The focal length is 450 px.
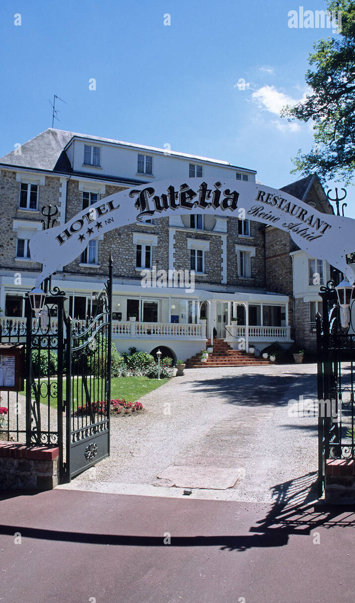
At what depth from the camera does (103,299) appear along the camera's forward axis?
803cm

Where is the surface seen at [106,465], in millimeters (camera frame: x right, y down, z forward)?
(-1142, 2635, 7271)

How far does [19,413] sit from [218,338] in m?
17.0

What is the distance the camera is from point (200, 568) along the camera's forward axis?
12.7ft

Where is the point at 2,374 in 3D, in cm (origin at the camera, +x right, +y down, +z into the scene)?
(-251, 105, 644)

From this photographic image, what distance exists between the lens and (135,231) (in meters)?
27.3

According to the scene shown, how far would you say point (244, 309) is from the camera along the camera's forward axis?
97.6 ft

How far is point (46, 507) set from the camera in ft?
17.5

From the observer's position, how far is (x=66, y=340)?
645cm

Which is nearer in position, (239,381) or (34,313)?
(34,313)

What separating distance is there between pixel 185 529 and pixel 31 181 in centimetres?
2318

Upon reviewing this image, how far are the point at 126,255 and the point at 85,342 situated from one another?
2018 cm

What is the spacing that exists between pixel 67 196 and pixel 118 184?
3041mm

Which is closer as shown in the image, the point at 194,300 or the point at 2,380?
the point at 2,380

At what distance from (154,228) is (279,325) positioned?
10.3m

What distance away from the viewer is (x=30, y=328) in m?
6.46

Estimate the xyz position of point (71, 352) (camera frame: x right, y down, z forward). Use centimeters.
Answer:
(-152, 74, 650)

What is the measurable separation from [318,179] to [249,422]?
2142cm

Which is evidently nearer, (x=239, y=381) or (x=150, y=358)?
(x=239, y=381)

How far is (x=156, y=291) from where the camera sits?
25.6m

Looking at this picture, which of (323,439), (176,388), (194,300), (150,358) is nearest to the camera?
(323,439)

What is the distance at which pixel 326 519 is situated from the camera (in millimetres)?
4944

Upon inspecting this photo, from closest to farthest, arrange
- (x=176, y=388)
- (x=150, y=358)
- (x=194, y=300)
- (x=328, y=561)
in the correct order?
(x=328, y=561) < (x=176, y=388) < (x=150, y=358) < (x=194, y=300)
